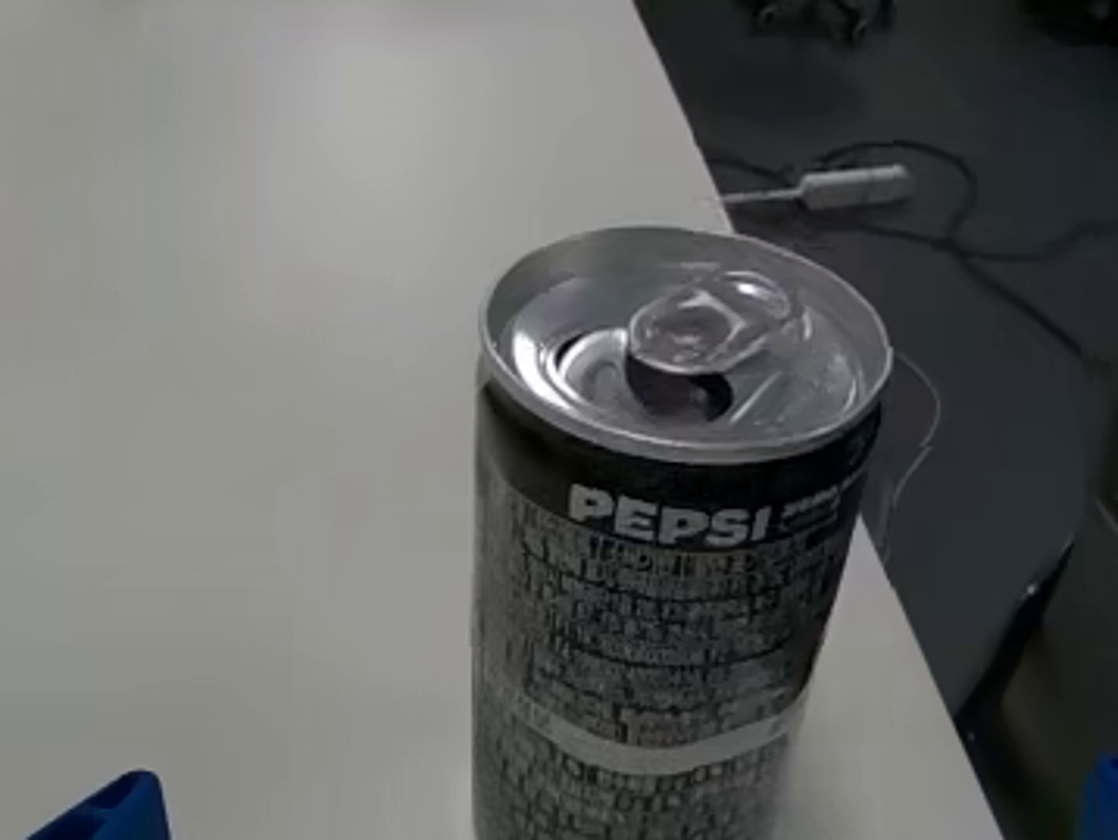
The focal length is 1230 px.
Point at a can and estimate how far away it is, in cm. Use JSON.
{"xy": [679, 588], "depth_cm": 14.8}
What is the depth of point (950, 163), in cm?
250.5
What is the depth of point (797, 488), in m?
0.14
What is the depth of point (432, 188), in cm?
40.7
